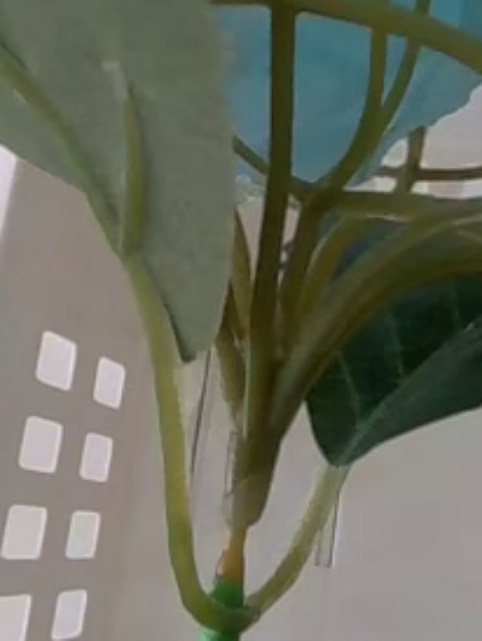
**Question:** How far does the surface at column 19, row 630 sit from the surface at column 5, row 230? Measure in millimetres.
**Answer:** My estimate is 116 millimetres.

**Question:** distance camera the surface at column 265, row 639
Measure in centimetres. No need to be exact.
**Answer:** 31 centimetres from the camera.

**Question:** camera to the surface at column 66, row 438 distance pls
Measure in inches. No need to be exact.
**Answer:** It's about 11 inches away.

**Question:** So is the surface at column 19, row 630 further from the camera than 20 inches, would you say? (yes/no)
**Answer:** No.

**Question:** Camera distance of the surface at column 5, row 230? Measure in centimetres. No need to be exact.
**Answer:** The depth is 25 centimetres.

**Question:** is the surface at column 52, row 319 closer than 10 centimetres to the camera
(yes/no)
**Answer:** No.

